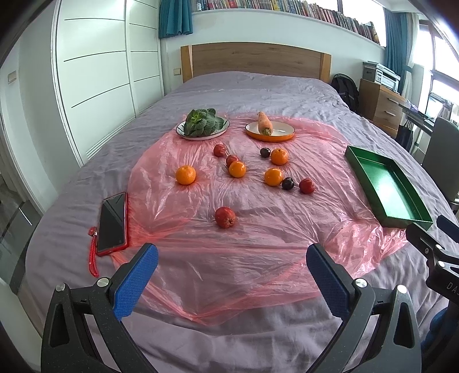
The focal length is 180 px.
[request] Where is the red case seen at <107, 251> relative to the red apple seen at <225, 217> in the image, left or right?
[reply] Left
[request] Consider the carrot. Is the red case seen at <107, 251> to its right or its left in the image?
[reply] Left
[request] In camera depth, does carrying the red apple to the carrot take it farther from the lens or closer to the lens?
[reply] Farther
